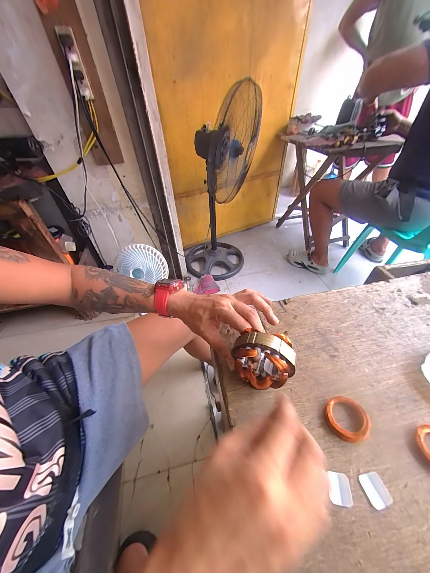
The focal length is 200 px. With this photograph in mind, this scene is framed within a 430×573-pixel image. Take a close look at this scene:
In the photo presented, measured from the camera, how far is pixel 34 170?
2.402 feet

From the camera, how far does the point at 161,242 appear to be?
1.013m

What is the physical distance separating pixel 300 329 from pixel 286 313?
3.6 cm

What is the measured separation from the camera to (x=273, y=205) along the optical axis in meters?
1.736

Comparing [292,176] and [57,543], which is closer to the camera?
[57,543]

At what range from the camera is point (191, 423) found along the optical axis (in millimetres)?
663

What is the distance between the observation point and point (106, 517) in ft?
1.189

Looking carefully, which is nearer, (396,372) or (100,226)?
(396,372)

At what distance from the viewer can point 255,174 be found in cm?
153.1

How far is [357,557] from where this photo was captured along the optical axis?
174mm

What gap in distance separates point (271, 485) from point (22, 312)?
122.6 centimetres

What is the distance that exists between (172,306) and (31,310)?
1010 millimetres

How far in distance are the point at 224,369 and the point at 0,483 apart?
24.6cm

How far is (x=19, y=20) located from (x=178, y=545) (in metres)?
1.054

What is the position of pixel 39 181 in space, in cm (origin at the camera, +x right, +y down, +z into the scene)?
(-61.4, -37.0, 71.1)

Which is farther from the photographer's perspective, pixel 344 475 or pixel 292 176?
pixel 292 176

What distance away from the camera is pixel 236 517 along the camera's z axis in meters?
0.129

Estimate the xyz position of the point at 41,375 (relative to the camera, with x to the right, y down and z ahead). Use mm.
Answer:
(-322, 165, 376)

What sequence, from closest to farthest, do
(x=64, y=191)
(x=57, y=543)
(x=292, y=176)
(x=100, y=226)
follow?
(x=57, y=543) → (x=64, y=191) → (x=100, y=226) → (x=292, y=176)

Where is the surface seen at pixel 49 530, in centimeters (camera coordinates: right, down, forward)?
(-20.9, 30.9, 25.6)

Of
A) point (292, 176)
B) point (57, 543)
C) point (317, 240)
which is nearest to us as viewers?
point (57, 543)

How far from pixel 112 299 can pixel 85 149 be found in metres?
0.687

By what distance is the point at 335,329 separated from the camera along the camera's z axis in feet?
1.086
